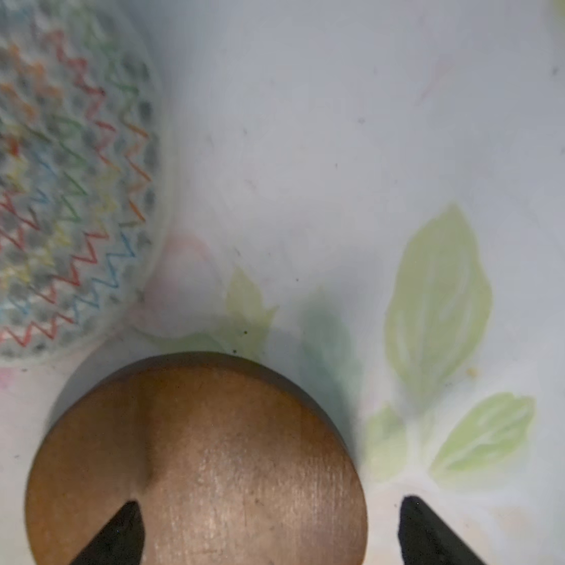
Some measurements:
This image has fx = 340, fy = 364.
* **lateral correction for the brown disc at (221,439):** left
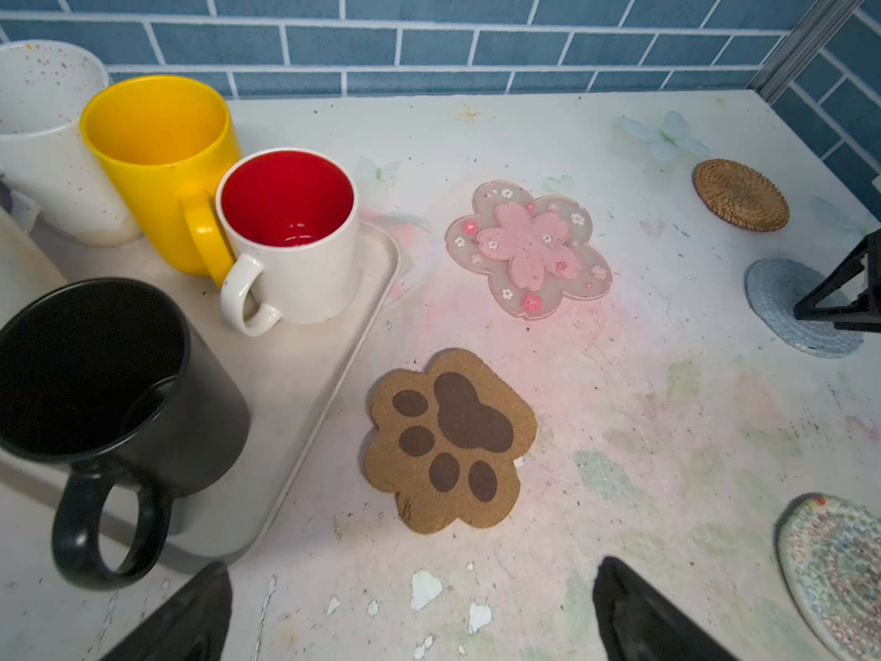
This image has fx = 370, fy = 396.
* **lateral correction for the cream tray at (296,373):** left
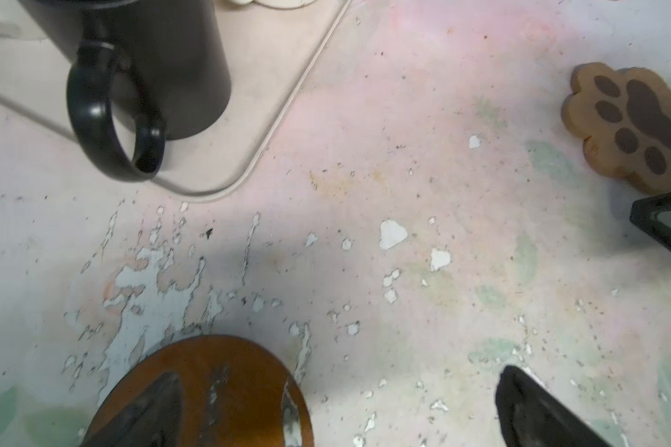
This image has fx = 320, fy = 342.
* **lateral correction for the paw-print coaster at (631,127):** right
